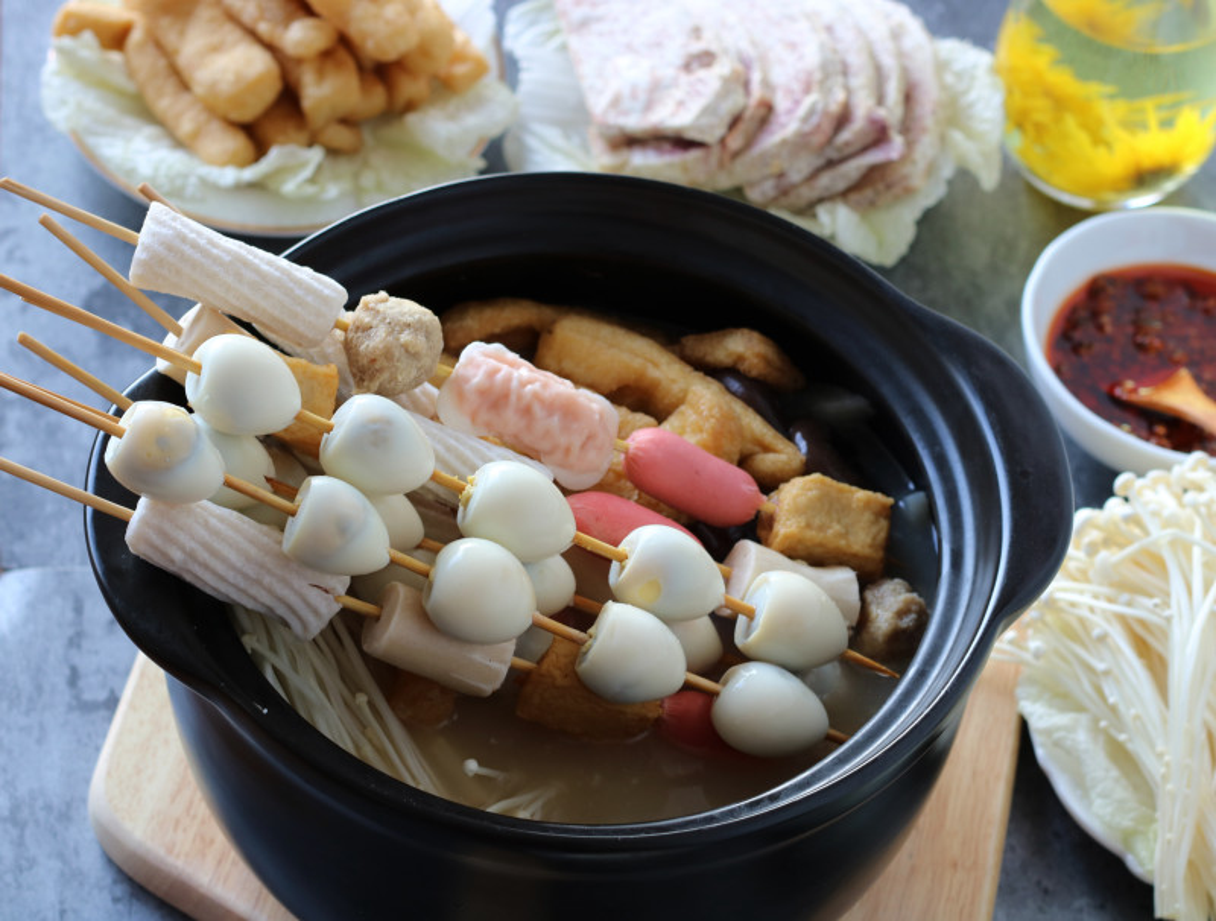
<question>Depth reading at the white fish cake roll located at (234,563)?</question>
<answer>16.4 in</answer>
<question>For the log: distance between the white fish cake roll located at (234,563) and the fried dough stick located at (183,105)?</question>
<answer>12.4 in</answer>
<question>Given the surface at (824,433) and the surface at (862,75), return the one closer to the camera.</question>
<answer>the surface at (824,433)</answer>
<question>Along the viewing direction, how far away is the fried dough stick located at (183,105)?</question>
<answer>27.0 in</answer>
